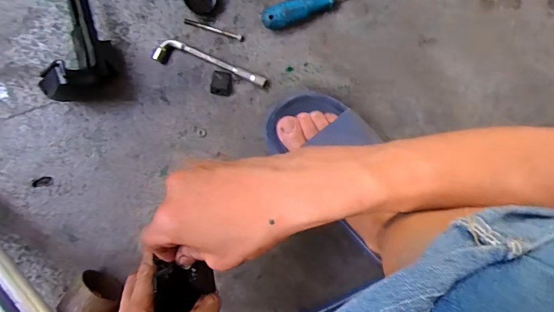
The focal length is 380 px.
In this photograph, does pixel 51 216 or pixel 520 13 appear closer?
pixel 51 216

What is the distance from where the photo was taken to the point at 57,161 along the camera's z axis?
476 millimetres

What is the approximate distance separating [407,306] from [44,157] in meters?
0.48

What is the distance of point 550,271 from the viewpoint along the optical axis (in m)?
0.12

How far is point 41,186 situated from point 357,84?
43.1 centimetres

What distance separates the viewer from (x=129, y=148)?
0.49 meters

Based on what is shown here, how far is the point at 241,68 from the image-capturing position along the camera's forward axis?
500mm

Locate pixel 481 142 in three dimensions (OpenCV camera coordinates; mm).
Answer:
(128, -8, 244)

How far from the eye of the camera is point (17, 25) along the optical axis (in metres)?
0.46

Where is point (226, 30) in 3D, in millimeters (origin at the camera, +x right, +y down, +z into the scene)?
(-66, -163, 498)

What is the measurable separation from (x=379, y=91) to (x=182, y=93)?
26.7 cm

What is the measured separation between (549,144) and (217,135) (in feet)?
1.19

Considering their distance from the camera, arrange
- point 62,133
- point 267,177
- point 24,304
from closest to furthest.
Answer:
1. point 267,177
2. point 24,304
3. point 62,133

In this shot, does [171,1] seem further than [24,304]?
Yes

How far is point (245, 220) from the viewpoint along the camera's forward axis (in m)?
0.24

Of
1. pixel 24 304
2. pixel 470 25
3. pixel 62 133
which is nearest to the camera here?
pixel 24 304

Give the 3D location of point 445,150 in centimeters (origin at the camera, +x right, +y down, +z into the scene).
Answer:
(10.6, -0.3, 24.5)

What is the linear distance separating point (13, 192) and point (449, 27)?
608mm

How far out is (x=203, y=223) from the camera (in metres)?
0.24

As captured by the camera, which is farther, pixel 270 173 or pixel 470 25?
pixel 470 25

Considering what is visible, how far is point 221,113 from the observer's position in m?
0.51

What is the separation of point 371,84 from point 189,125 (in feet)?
0.83

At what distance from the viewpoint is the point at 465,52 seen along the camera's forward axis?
0.53m
